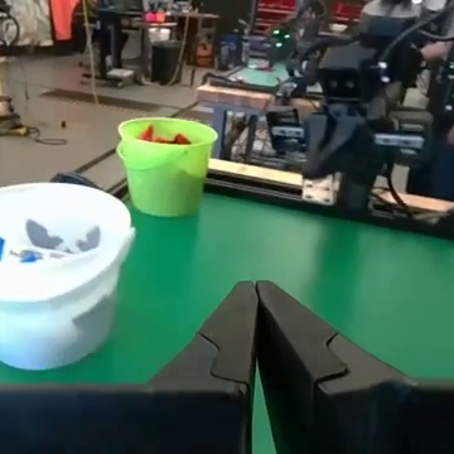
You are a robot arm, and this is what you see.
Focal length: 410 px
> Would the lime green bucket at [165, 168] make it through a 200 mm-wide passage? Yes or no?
Yes
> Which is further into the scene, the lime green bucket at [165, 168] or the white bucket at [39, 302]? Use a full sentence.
Between the lime green bucket at [165, 168] and the white bucket at [39, 302], the object deeper in the scene is the lime green bucket.
